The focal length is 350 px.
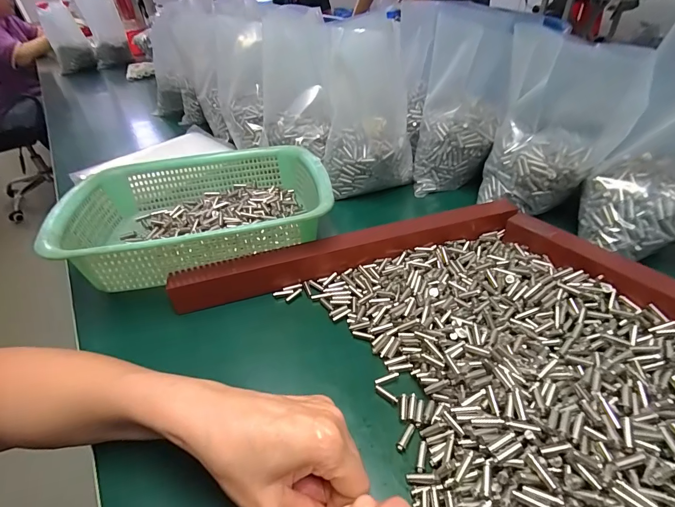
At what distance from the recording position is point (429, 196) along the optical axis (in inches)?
21.04

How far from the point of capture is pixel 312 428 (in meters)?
0.20

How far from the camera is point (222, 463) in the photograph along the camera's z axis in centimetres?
19.1

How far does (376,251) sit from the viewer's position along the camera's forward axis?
1.313 feet

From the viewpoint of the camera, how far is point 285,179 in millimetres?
535

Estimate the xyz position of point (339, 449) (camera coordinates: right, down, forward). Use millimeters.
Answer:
(1, 108, 194)

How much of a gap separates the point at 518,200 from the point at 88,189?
53.8 cm

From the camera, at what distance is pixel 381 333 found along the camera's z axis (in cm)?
32.7

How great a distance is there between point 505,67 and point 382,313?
371mm

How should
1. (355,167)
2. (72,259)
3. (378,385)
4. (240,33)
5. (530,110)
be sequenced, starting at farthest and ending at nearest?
(240,33), (355,167), (530,110), (72,259), (378,385)

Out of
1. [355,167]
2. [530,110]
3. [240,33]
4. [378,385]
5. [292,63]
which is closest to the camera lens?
[378,385]

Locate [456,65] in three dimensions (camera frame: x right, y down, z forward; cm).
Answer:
(15.2, -24.0, 45.2)

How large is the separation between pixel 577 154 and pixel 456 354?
294 millimetres

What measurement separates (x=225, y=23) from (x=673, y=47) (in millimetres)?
629

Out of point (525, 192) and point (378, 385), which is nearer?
point (378, 385)

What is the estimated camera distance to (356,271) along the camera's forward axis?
1.292ft

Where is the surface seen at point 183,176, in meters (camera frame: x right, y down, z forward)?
(-0.221, -0.111, 0.508)

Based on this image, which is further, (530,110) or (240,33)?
(240,33)

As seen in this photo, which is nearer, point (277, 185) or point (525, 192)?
point (525, 192)

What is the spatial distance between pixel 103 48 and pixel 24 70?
2.031 ft

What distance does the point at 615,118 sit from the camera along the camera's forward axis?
1.185ft

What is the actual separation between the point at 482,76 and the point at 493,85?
1.82 inches

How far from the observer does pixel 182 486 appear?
0.779 ft
